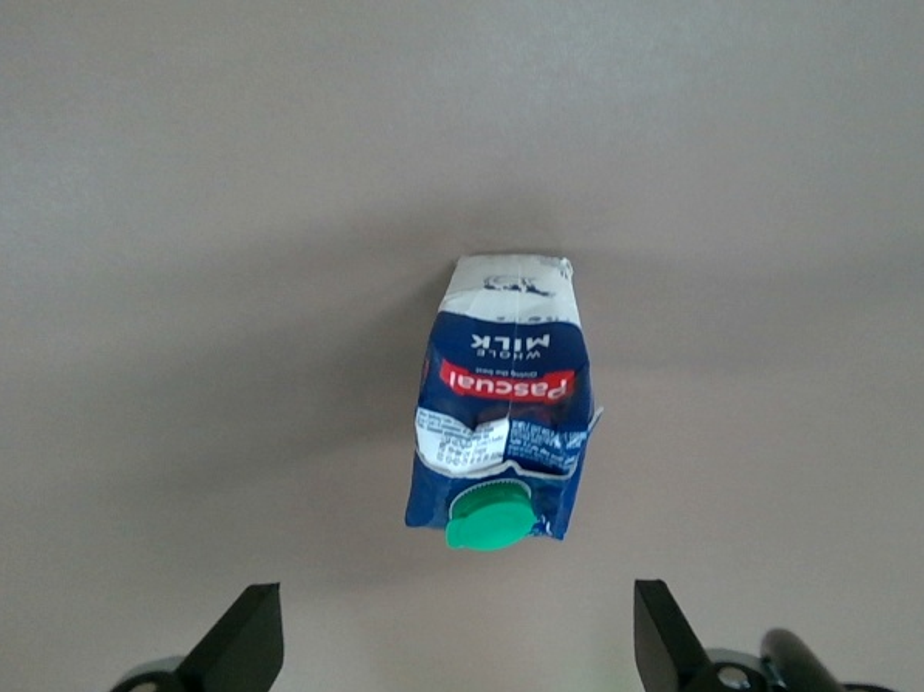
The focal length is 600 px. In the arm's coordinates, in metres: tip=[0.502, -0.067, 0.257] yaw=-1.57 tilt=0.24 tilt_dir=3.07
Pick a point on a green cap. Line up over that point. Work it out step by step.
Green cap: pixel (491, 517)
Where the gripper would land: (468, 482)
Error right in the image ≈ 0.008 m
Error up in the image ≈ -0.018 m
Image right, in the arm's axes = (cos(yaw), sin(yaw)) = (cos(-1.57), sin(-1.57)) = (0.001, -1.000)
Image up, in the arm's axes = (-sin(yaw), cos(yaw)) = (1.000, 0.001)
Move = error right × image right + error up × image up = 0.008 × (0.001, -1.000) + (-0.018) × (1.000, 0.001) = (-0.018, -0.008) m
Target = tip + move = (0.502, -0.067) + (-0.018, -0.008) = (0.484, -0.075) m
Distance to move = √((-0.018)² + (-0.008)²) = 0.01970 m
Lined up before the move (within 0.02 m)? 0.01970 < 0.02, so yes
